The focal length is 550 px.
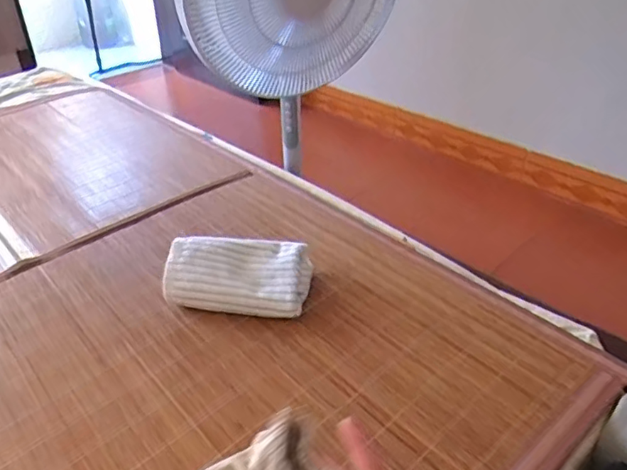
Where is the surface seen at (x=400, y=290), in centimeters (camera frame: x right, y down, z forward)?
(12.2, 7.8, 77.4)

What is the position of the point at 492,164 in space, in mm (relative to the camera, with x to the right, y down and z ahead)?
(633, -250, 1966)

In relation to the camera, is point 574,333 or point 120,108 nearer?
point 574,333

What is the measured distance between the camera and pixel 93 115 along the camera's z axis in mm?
1345

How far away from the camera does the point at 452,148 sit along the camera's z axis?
80.96 inches

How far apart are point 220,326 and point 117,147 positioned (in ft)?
2.102

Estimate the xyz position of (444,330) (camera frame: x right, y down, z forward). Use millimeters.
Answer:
(170, 124, 717)

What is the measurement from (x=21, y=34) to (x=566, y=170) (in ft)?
7.333

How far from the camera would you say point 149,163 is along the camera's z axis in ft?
3.721

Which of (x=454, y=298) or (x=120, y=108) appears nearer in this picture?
(x=454, y=298)

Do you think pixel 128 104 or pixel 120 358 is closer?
pixel 120 358

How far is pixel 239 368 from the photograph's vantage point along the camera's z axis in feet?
2.224

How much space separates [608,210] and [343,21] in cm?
117.0

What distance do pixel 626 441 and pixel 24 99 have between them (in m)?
1.483

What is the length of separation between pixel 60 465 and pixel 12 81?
128.7 cm

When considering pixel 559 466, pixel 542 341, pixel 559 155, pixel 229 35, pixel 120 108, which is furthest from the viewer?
pixel 559 155

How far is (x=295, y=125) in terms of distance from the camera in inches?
45.09

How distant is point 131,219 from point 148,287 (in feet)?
0.648

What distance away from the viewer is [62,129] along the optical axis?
1.273 meters

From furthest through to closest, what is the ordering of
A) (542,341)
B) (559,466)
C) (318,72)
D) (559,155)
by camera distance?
(559,155), (318,72), (542,341), (559,466)

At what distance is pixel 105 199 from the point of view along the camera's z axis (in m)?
1.015

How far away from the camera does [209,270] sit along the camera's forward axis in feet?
2.462

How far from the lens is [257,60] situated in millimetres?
924
